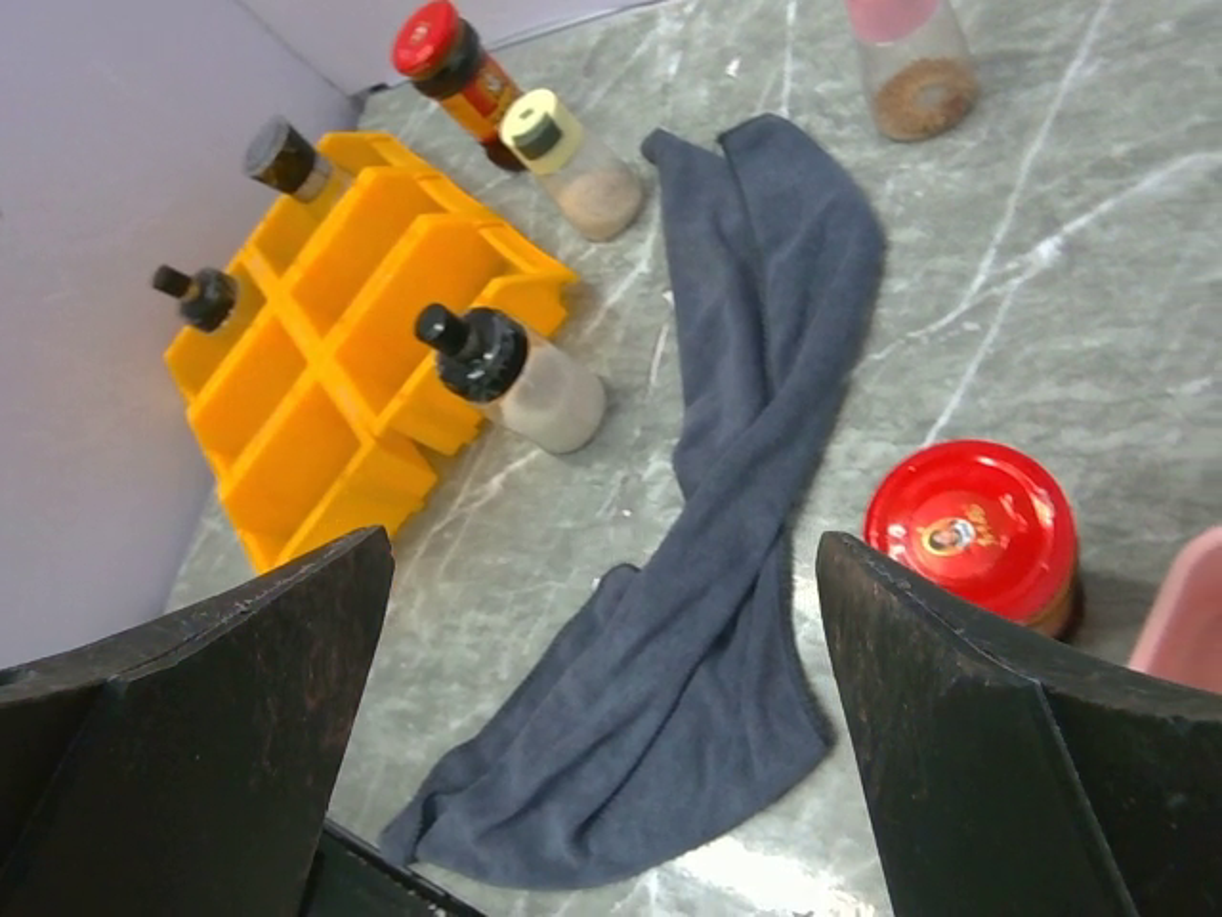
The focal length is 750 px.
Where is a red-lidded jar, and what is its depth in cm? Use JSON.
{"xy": [440, 52], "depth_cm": 56.2}
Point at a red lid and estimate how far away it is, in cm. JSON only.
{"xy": [969, 514], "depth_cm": 24.9}
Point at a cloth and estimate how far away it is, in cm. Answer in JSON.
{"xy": [663, 721], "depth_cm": 41.4}
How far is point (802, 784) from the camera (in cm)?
37.5
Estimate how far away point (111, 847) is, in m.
0.072
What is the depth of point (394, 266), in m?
0.586
